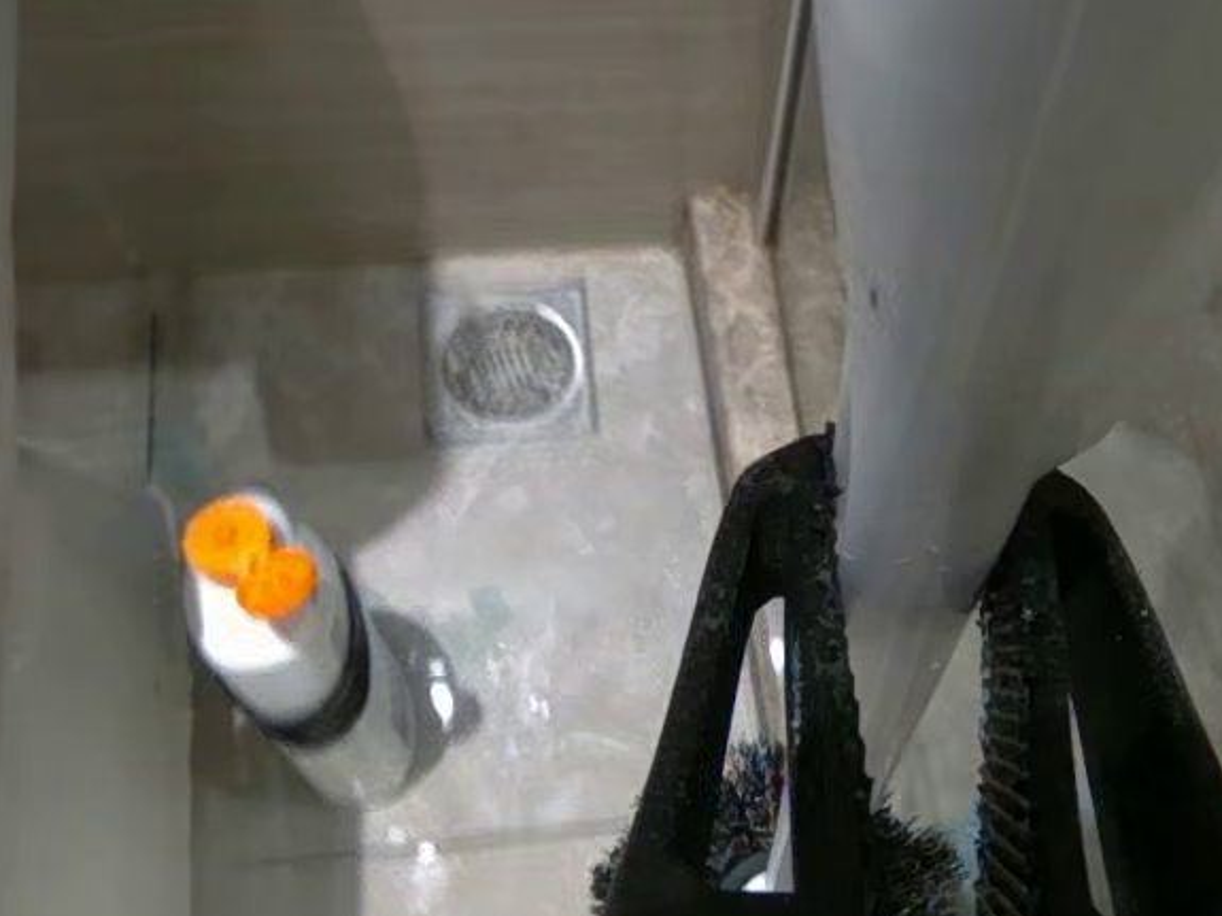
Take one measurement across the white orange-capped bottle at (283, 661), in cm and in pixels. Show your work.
Actual size ≈ 6.3 cm
Opposite edges: (237, 700), (358, 600)
Apparent size = √((358 − 237)² + (700 − 600)²) = 157 px
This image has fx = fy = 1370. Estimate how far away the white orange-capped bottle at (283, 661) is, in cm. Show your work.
Depth = focal length × actual size / apparent size = 1370 × 6.3 / 157 = 55.0 cm
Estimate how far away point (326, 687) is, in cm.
56.7
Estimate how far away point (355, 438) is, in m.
0.82
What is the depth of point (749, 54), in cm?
73.0
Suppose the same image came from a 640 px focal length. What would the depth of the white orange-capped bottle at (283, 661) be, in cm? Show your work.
Depth = focal length × actual size / apparent size = 640 × 6.3 / 157 = 25.7 cm
